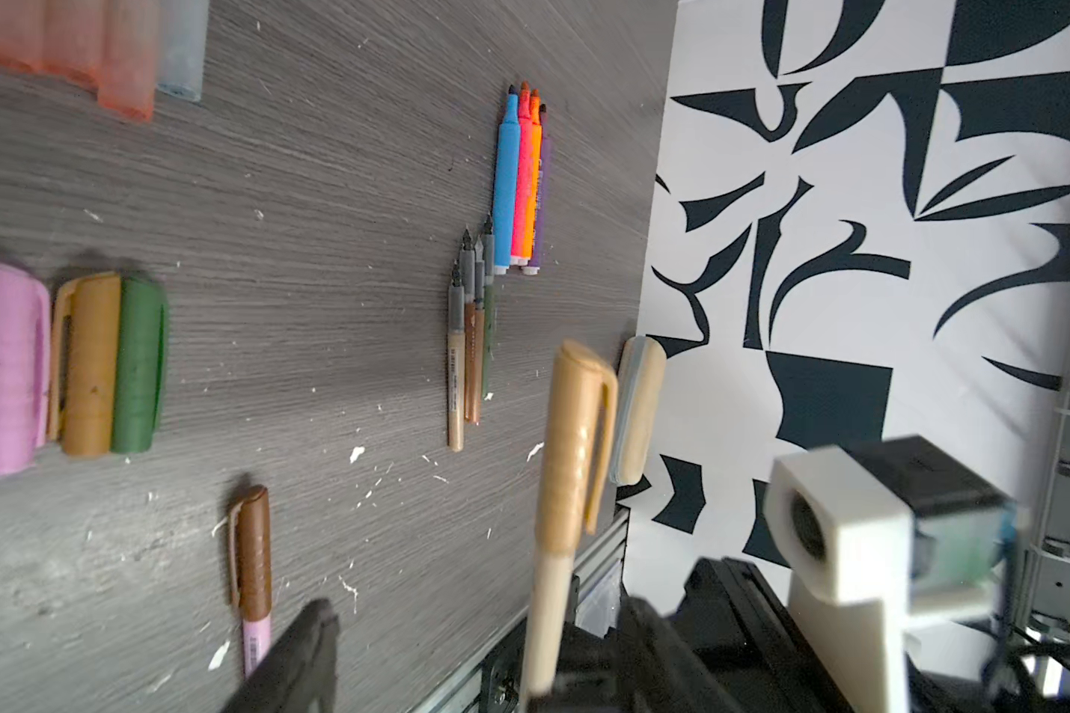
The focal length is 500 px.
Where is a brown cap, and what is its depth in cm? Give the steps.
Location: (247, 527)
Edge pixels: (247, 492), (251, 621)
Size in the image = √((251 − 247)² + (621 − 492)²) = 129 px
Real size ≈ 5.9 cm
Depth = focal length × real size ÷ size in the image = 500 × 5.9 ÷ 129 = 22.9 cm
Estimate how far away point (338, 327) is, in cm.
26.3
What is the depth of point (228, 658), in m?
0.23
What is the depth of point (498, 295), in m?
0.39
